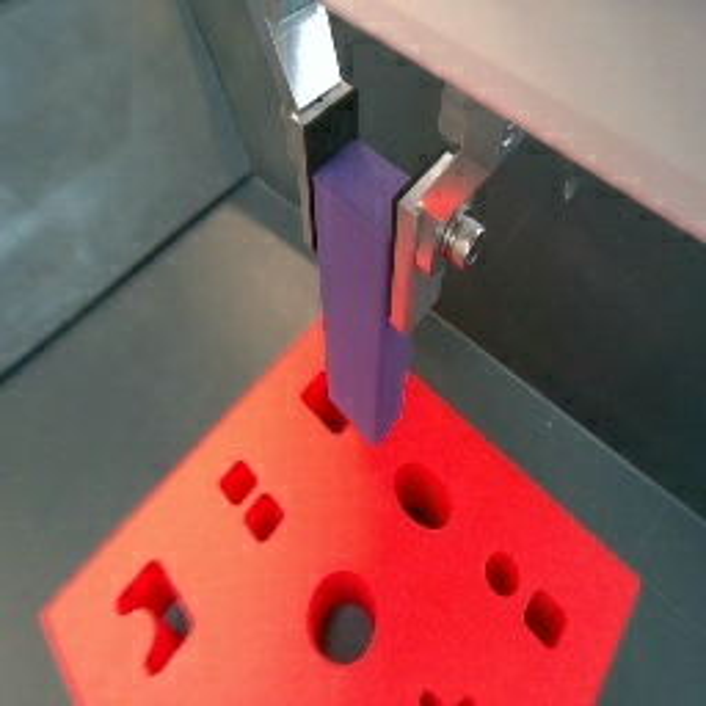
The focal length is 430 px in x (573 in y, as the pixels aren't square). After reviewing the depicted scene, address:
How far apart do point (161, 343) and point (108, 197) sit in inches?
5.27

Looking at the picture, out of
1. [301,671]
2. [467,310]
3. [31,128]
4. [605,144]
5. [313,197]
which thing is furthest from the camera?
[31,128]

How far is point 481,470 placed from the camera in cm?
25.6

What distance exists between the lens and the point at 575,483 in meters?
0.300

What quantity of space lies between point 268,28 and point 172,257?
1.175 ft

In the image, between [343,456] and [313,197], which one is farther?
[343,456]

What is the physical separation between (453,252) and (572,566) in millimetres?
185

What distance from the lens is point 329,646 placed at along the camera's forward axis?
10.03 inches

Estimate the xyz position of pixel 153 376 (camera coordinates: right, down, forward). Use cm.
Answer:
(-16.4, 1.5, 36.5)

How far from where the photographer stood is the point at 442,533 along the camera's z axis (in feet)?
0.786

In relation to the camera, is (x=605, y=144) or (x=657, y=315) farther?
(x=657, y=315)

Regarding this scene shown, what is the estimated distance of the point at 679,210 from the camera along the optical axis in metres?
0.061

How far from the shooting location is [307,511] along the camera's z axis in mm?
251

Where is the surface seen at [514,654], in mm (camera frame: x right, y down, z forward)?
(83, 112, 210)

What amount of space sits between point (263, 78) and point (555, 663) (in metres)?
0.422

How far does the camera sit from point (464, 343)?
0.363 meters

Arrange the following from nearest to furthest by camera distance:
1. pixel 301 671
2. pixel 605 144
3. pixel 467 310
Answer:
pixel 605 144 → pixel 301 671 → pixel 467 310

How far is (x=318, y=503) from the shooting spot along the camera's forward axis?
25.2cm

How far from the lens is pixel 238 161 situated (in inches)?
19.16

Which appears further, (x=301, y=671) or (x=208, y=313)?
(x=208, y=313)

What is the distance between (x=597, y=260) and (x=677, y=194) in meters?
0.248

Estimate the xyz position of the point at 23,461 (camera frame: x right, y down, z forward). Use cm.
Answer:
(-25.2, 6.4, 33.3)

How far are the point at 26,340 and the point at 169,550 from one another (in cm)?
24.9
